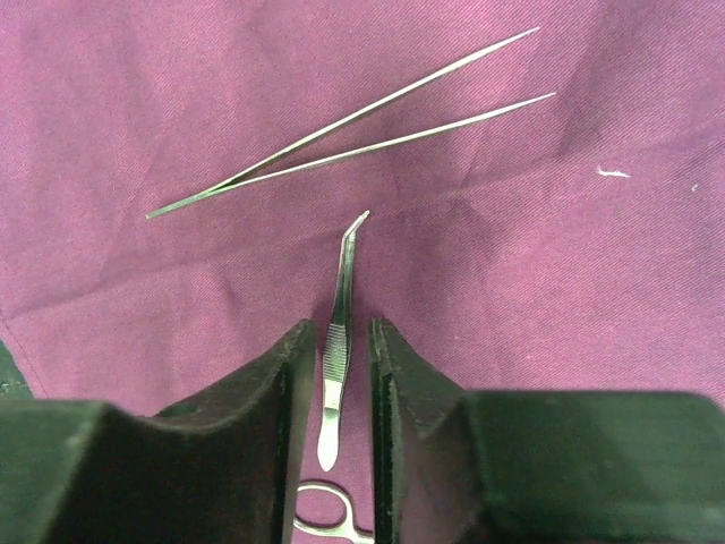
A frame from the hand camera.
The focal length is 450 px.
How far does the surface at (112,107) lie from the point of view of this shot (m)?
Approximately 0.149 meters.
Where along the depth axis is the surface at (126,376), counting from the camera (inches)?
Approximately 7.0 inches.
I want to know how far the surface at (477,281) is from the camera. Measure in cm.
Approximately 14.0 centimeters.
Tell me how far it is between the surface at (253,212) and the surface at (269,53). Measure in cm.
Approximately 4.9 centimeters.
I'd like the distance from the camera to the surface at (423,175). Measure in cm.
Approximately 13.5 centimeters.
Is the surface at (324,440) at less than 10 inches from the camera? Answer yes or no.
Yes.
